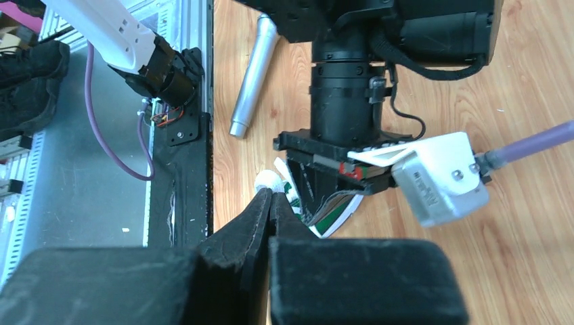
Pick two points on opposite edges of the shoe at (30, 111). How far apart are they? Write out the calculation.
Physical span ~ 13.2 cm
Edges: (30, 80), (30, 134)
Span in the image = 134 - 80 = 54 px
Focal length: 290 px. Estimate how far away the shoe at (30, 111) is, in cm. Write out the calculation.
Depth = focal length * physical span / span in the image = 290 * 13.2 / 54 = 70.9 cm
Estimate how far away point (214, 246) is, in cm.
8.0
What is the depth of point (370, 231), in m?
0.364
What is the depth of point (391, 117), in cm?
39.5
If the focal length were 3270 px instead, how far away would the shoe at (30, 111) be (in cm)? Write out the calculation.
Depth = focal length * physical span / span in the image = 3270 * 13.2 / 54 = 799.3 cm
